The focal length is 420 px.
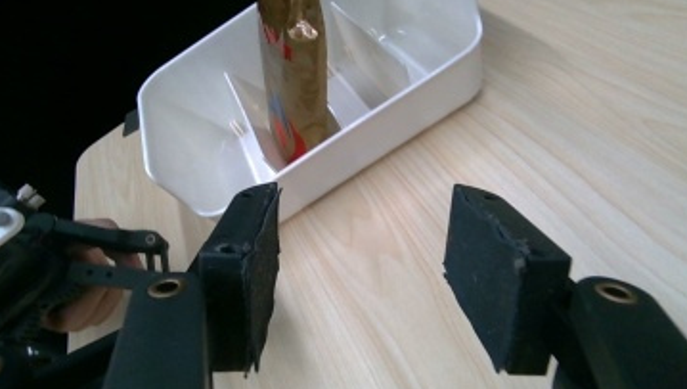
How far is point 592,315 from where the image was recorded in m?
0.063

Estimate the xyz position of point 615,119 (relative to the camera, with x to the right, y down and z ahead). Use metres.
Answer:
(0.161, -0.045, 0.253)

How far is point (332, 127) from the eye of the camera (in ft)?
0.941

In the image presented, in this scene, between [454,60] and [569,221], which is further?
[454,60]

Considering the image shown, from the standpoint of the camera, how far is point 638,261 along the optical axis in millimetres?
208

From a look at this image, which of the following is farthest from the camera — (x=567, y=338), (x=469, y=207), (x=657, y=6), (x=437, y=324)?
(x=657, y=6)

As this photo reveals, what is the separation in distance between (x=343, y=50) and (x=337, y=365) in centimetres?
26.5

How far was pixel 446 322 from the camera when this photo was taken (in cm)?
22.6

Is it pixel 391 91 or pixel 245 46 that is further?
pixel 245 46

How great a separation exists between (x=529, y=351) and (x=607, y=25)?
302 millimetres

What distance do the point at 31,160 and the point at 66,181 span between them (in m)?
0.104

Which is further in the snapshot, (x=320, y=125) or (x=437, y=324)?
(x=320, y=125)

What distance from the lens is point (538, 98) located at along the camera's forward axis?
0.283 m

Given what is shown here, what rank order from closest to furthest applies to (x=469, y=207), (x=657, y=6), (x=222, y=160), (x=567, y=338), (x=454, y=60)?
(x=567, y=338) < (x=469, y=207) < (x=454, y=60) < (x=657, y=6) < (x=222, y=160)

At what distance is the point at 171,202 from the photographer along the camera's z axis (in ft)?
1.245

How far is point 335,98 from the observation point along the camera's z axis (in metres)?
0.362

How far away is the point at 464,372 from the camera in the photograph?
210mm

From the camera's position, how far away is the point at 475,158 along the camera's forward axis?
276mm

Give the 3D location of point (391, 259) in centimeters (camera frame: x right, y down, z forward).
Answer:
(2.9, 4.0, 25.9)

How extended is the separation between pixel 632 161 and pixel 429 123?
11.9cm

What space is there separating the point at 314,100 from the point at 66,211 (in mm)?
1254

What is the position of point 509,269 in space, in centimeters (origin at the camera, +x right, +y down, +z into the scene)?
(2.9, 1.3, 7.5)

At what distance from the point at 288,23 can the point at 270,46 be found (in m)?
0.032
